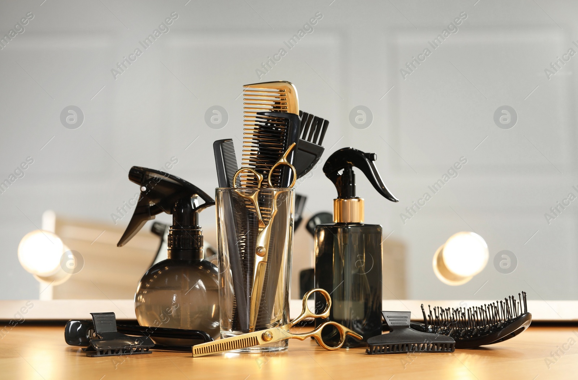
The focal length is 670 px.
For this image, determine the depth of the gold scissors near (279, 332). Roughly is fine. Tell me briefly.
Roughly 597 millimeters.
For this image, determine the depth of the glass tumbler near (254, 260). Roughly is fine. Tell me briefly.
Roughly 611 millimeters.
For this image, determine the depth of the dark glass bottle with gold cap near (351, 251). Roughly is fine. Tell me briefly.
Roughly 647 millimeters.
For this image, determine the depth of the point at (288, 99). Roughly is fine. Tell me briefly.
Roughly 651 millimeters.
